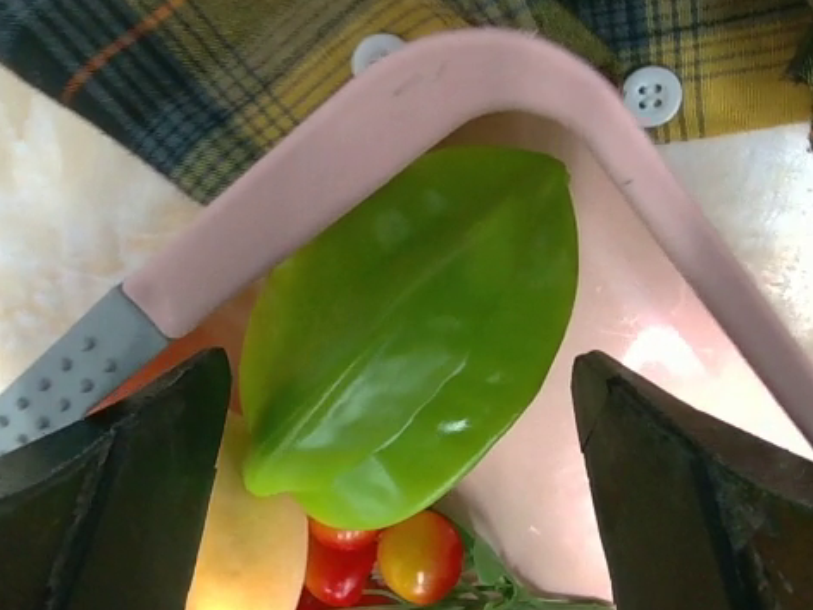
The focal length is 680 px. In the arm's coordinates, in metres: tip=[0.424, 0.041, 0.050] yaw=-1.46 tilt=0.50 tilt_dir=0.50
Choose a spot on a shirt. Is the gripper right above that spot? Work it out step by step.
Shirt: pixel (192, 7)
Where the gripper would land: (402, 370)
Error right in the image ≈ -0.041 m
Error up in the image ≈ 0.075 m
Image right, in the arm's axes = (cos(yaw), sin(yaw)) = (cos(-1.46), sin(-1.46)) = (0.111, -0.994)
Image up, in the arm's axes = (-sin(yaw), cos(yaw)) = (0.994, 0.111)
Move = error right × image right + error up × image up = -0.041 × (0.111, -0.994) + 0.075 × (0.994, 0.111) = (0.070, 0.049) m
Goal = tip + move = (0.424, 0.041) + (0.070, 0.049) = (0.494, 0.090) m
Length of the move = √(0.070² + 0.049²) = 0.085 m
Lined up (within 0.02 m)? 0.085 ≥ 0.02, so no
